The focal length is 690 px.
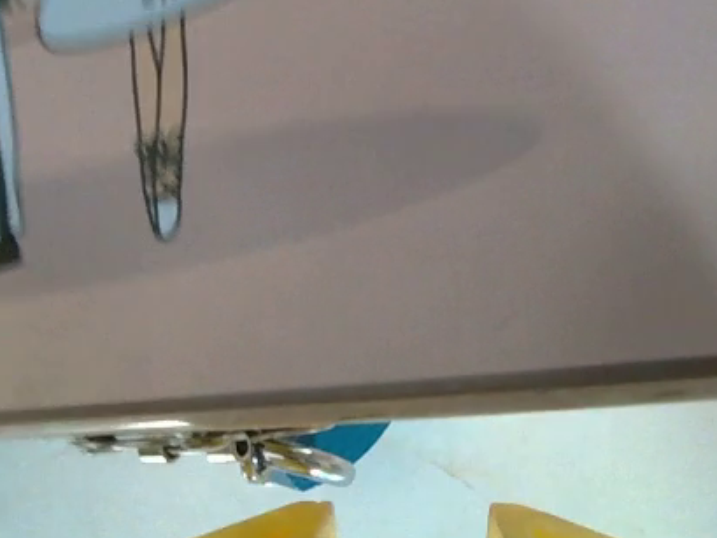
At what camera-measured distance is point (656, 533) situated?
12.4 centimetres

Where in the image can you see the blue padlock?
(347,440)

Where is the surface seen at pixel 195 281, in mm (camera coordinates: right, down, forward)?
(-16, 1, 68)

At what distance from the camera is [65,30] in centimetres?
7.8

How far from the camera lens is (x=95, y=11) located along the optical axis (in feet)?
0.251

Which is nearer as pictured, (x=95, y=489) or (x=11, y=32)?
(x=11, y=32)

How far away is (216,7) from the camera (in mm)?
70

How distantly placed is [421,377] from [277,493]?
0.113 metres

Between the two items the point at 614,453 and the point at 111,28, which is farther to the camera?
the point at 614,453

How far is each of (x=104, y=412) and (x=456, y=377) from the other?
38mm

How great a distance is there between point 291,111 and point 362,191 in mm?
11

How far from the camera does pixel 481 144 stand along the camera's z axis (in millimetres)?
57

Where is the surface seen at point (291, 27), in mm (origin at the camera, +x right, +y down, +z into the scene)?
(-6, -23, 66)

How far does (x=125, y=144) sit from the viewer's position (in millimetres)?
73

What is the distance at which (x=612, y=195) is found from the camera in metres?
0.052

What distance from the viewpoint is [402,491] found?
146 millimetres
